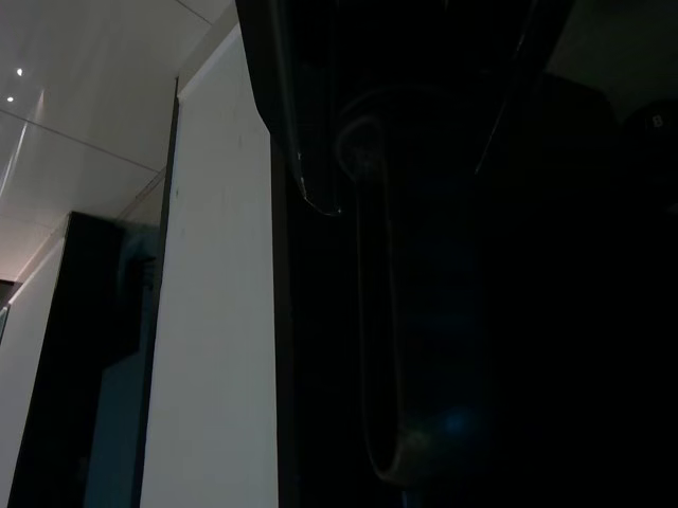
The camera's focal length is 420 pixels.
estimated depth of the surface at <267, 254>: 0.556 meters
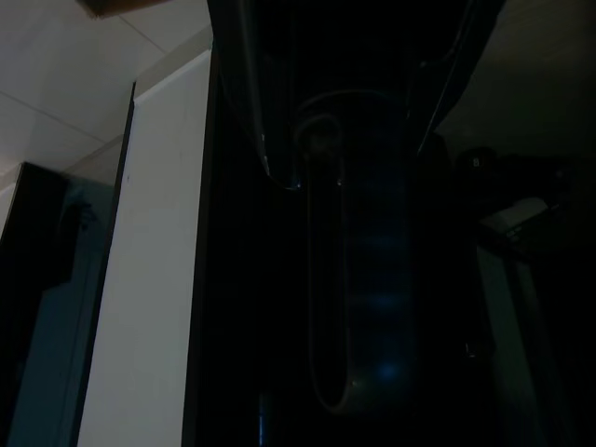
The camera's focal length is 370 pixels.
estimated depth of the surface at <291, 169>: 0.077 meters
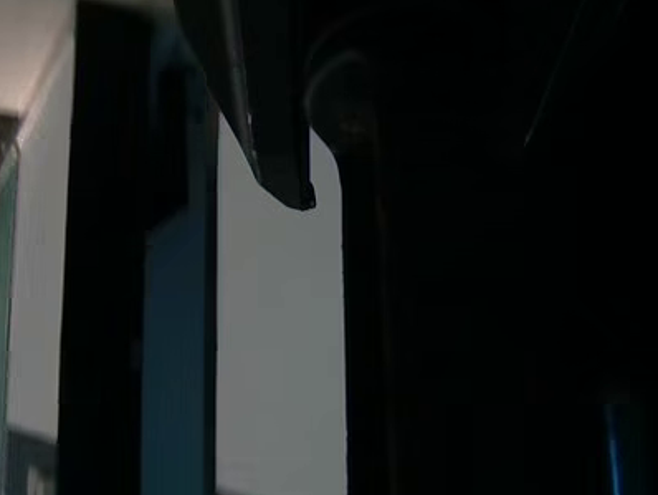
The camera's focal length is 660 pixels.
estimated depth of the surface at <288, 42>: 0.068 meters
